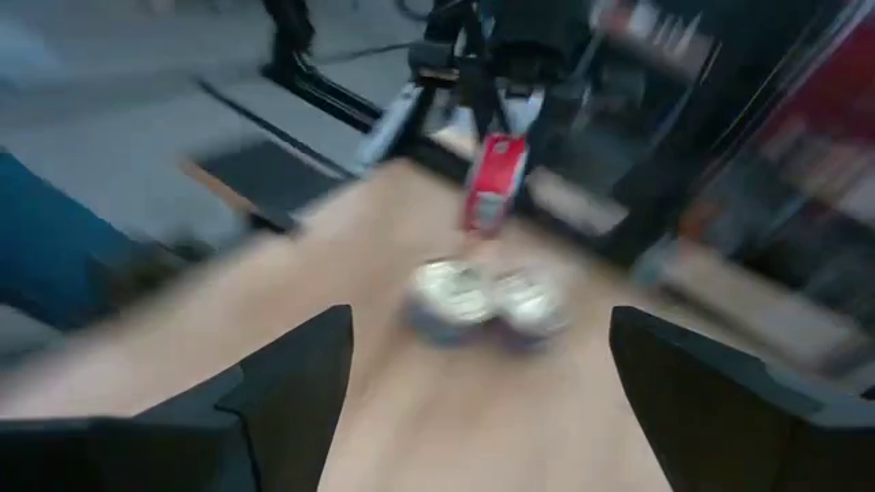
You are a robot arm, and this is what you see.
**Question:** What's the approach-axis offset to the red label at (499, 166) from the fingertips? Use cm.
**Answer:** 23.4

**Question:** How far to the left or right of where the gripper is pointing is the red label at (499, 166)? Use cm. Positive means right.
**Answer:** 3.4

